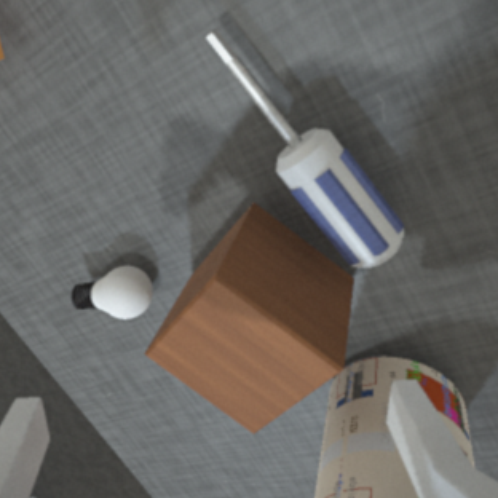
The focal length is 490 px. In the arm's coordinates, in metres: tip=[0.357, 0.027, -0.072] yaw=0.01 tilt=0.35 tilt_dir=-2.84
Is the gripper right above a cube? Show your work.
Cube: at (257, 323)
Going straight down, the gripper lands at: (245, 340)
Offset right in the image ≈ 0.003 m
Offset up in the image ≈ 0.008 m
Image right, in the arm's axes = (cos(yaw), sin(yaw)) = (cos(0.01), sin(0.01)) = (1.000, 0.010)
Image up, in the arm's axes = (-sin(yaw), cos(yaw)) = (-0.010, 1.000)
Move = offset right × image right + offset up × image up = 0.003 × (1.000, 0.010) + 0.008 × (-0.010, 1.000) = (0.003, 0.008) m
New position = tip + move = (0.357, 0.027) + (0.003, 0.008) = (0.360, 0.035) m
Length of the move = √(0.003² + 0.008²) = 0.009 m
Lined up (within 0.02 m)? 0.009 < 0.02, so yes
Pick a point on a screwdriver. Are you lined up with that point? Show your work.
Screwdriver: at (326, 179)
Going straight down, the gripper lands at: (245, 340)
Offset right in the image ≈ 0.017 m
Offset up in the image ≈ 0.046 m
Image right, in the arm's axes = (cos(yaw), sin(yaw)) = (cos(0.01), sin(0.01)) = (1.000, 0.010)
Image up, in the arm's axes = (-sin(yaw), cos(yaw)) = (-0.010, 1.000)
Move = offset right × image right + offset up × image up = 0.017 × (1.000, 0.010) + 0.046 × (-0.010, 1.000) = (0.017, 0.046) m
New position = tip + move = (0.357, 0.027) + (0.017, 0.046) = (0.374, 0.073) m
Length of the move = √(0.017² + 0.046²) = 0.049 m
Lined up (within 0.02 m)? 0.049 ≥ 0.02, so no
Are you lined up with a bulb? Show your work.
Bulb: at (115, 292)
Going straight down, the gripper lands at: (245, 340)
Offset right in the image ≈ -0.062 m
Offset up in the image ≈ -0.016 m (measured parallel to the ground, though from here the point appears above the landing spot)
Image right, in the arm's axes = (cos(yaw), sin(yaw)) = (cos(0.01), sin(0.01)) = (1.000, 0.010)
Image up, in the arm's axes = (-sin(yaw), cos(yaw)) = (-0.010, 1.000)
Move = offset right × image right + offset up × image up = -0.062 × (1.000, 0.010) + (-0.016) × (-0.010, 1.000) = (-0.062, -0.017) m
New position = tip + move = (0.357, 0.027) + (-0.062, -0.017) = (0.295, 0.010) m
Length of the move = √((-0.062)² + (-0.017)²) = 0.064 m
Lined up (within 0.02 m)? 0.064 ≥ 0.02, so no
